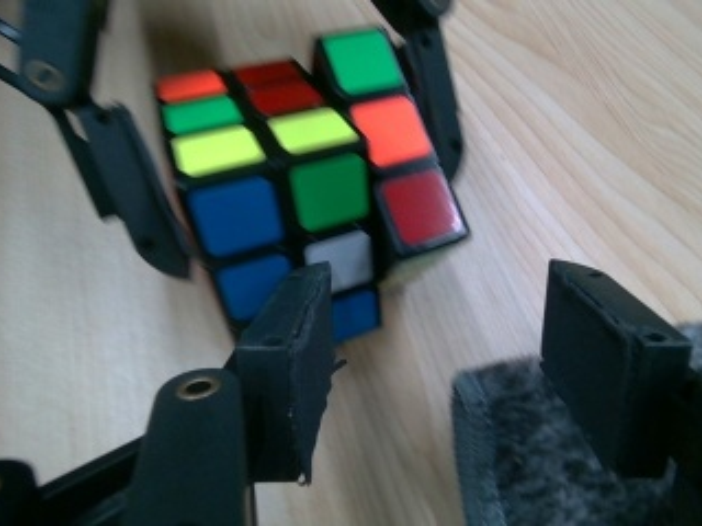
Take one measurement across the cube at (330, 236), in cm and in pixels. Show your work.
True size ≈ 7.3 cm
Endpoints: (268, 61), (365, 332)
Size in pixels = √((365 - 268)² + (332 - 61)²) = 288 px
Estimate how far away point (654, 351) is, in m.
0.068
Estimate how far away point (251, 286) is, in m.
0.088
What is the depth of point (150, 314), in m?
0.143
